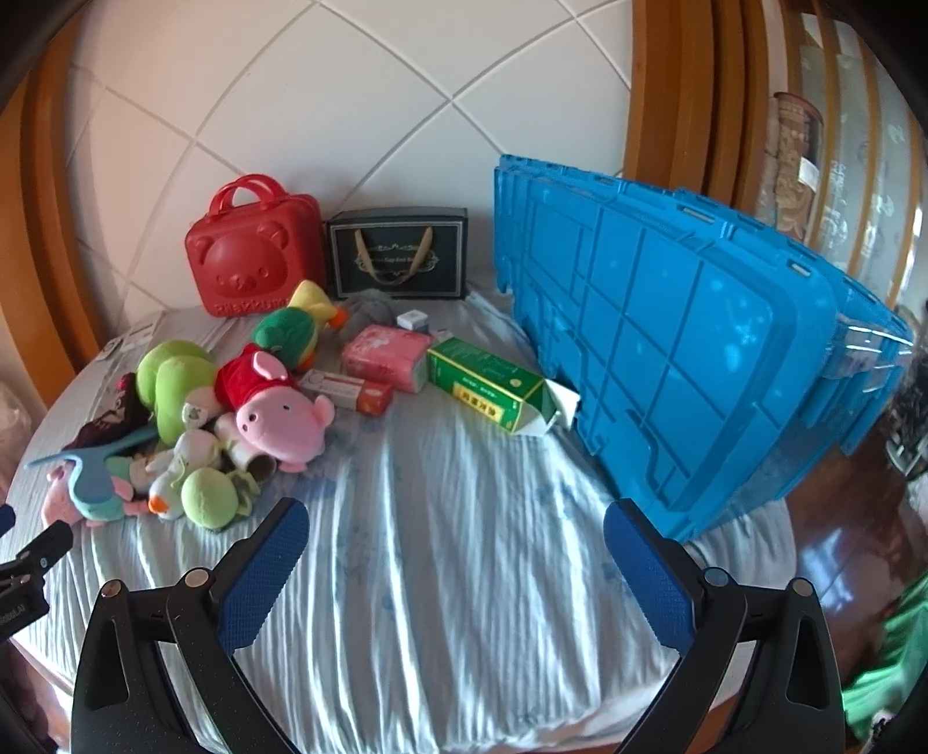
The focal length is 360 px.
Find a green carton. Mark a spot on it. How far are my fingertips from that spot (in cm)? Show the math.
Where the fingertips would meet: pixel (461, 494), depth ~ 12.9 cm
Green carton: pixel (492, 386), depth ~ 43.2 cm
Ahead = object depth - fingertip depth = 43.2 - 12.9 = 30.3 cm
Right of the fingertips ~ 4.0 cm
Down from the fingertips ~ -4.8 cm
Total distance = sqrt(ahead**2 + right**2 + down**2) = sqrt(30.3**2 + 4.0**2 + (-4.8)**2) = 30.9 cm
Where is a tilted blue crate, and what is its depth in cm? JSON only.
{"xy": [684, 348], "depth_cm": 18.6}
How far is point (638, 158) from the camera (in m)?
0.630
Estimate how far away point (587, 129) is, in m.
0.660
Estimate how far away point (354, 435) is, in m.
0.425
